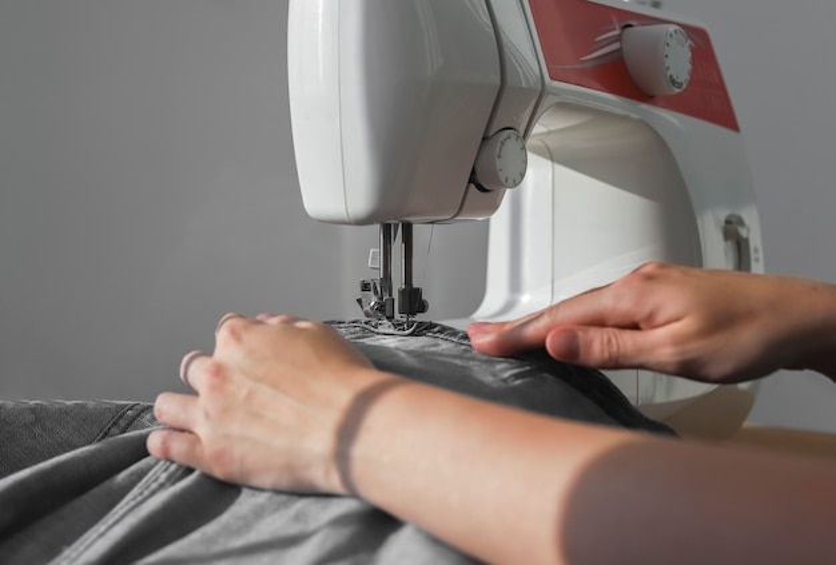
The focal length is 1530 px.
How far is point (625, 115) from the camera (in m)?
0.785
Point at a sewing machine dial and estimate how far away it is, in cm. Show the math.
Pixel: (657, 58)
Endpoints: (633, 26), (681, 91)
Apparent size = √((681 − 633)² + (91 − 26)²) = 81 px
Actual size ≈ 4.2 cm
Distance = focal length × actual size ÷ apparent size = 1530 × 4.2 ÷ 81 = 79.3 cm
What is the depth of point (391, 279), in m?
0.725
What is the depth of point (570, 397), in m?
0.591
